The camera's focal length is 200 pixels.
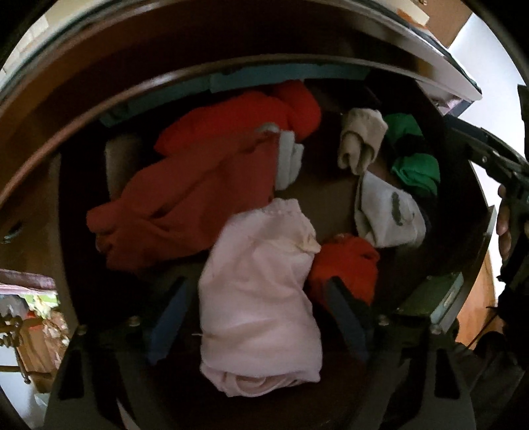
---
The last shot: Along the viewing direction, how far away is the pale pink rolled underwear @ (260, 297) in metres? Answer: Around 0.115 m.
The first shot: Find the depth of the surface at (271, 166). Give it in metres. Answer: Around 0.136 m.
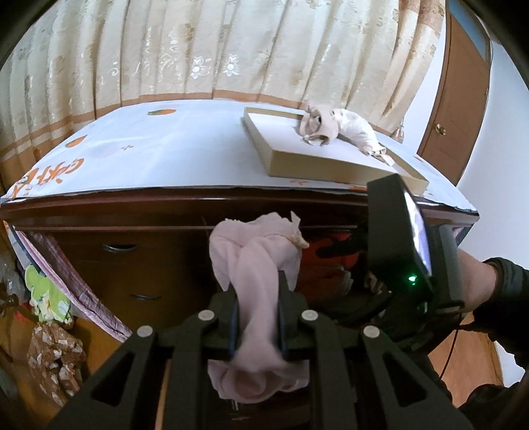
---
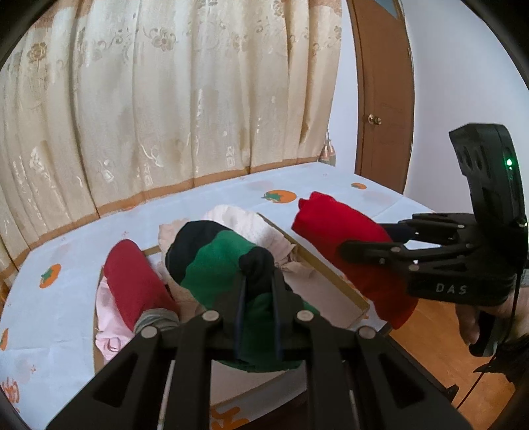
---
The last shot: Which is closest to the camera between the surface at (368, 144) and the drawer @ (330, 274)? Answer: The drawer @ (330, 274).
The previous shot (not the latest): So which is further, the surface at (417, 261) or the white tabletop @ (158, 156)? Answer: The white tabletop @ (158, 156).
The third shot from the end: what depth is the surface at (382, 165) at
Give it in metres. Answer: Around 0.207 m.
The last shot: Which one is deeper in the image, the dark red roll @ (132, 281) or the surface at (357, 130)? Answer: The surface at (357, 130).
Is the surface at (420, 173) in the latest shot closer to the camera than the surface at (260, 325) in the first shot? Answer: No.
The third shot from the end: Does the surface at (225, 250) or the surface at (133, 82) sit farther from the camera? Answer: The surface at (225, 250).
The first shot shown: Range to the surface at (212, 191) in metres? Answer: Around 0.128 m.
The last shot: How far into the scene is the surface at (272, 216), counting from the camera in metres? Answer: Around 0.413 m.
